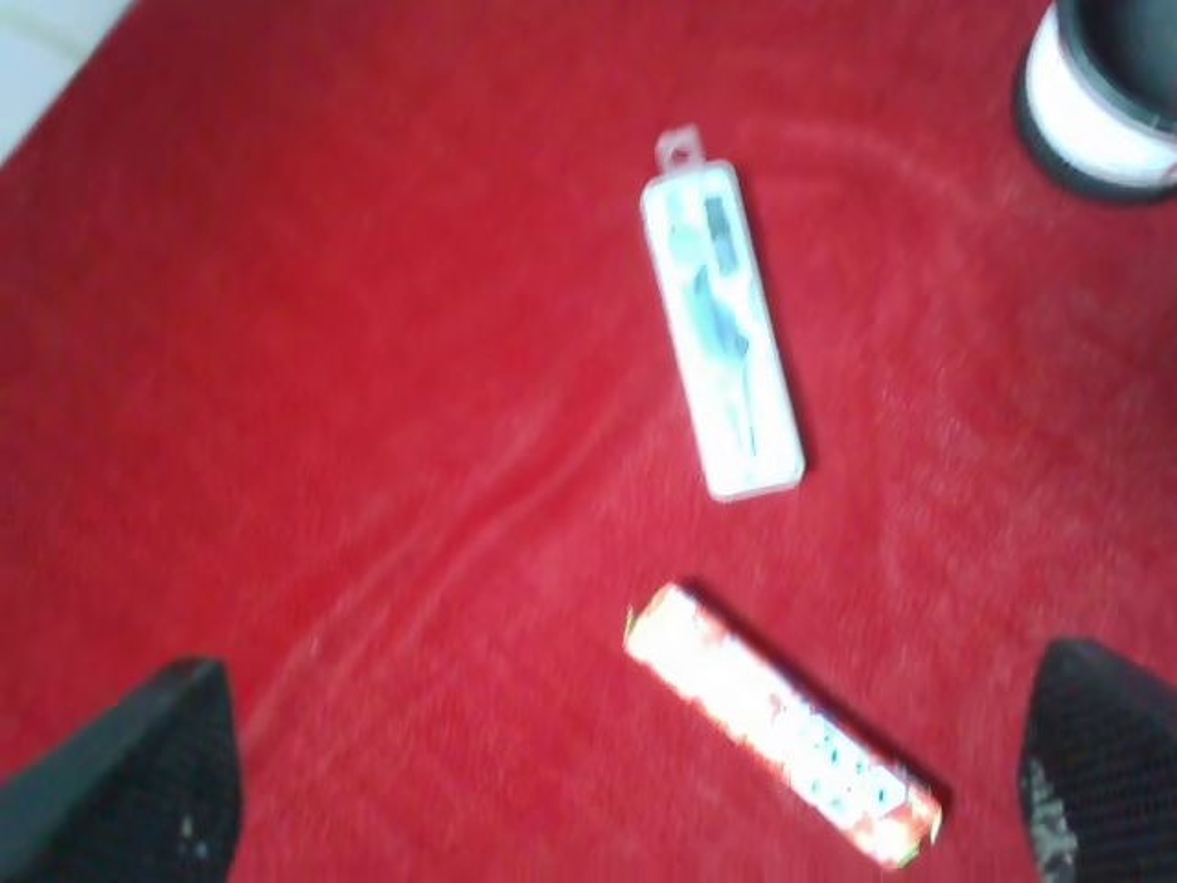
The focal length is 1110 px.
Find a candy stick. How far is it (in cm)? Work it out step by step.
Pixel: (782, 727)
Endpoints: (643, 608), (930, 842)
Span in pixels = sqrt((930 - 643)^2 + (842 - 608)^2) = 370 px
Actual span ≈ 13.3 cm
Distance = focal length * actual span / span in pixels = 1110 * 13.3 / 370 = 39.9 cm
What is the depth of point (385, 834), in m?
0.459
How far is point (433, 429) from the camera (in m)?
0.458
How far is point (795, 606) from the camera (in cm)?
43.1
